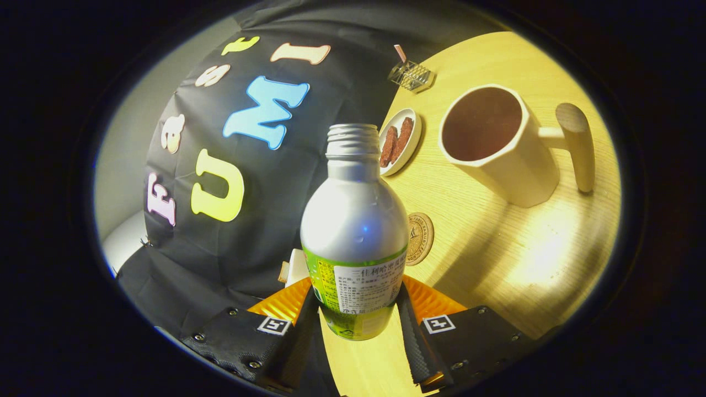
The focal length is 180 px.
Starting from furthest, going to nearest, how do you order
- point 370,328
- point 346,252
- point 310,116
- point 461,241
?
point 310,116, point 461,241, point 370,328, point 346,252

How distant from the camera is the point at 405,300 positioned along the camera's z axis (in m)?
0.100

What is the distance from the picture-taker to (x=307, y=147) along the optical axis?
638 mm

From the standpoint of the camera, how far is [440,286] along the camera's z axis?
0.203 m

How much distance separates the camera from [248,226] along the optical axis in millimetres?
660

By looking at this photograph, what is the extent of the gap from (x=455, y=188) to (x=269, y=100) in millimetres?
752

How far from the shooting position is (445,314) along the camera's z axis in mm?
76

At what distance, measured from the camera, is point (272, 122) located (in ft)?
1.907

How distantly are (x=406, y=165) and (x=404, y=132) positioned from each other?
0.110m

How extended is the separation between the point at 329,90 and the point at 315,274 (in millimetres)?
768

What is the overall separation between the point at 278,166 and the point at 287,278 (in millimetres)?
466

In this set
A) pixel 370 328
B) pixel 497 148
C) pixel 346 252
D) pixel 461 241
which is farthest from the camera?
pixel 461 241

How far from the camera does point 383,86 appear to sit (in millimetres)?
616

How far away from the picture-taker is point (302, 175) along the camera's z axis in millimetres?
660

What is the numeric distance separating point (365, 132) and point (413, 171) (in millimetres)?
296

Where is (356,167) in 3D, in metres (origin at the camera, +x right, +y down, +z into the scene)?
(-0.001, -0.021, 0.084)

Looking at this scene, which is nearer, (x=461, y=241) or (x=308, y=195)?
(x=461, y=241)

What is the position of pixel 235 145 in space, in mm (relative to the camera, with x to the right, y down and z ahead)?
(-501, -279, 571)

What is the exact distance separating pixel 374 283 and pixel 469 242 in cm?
16.8

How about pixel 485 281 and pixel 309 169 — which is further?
pixel 309 169

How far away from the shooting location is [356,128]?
0.081 meters

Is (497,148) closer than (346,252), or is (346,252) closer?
(346,252)

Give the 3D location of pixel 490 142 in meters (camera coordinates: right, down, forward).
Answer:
(0.133, -0.073, 0.136)
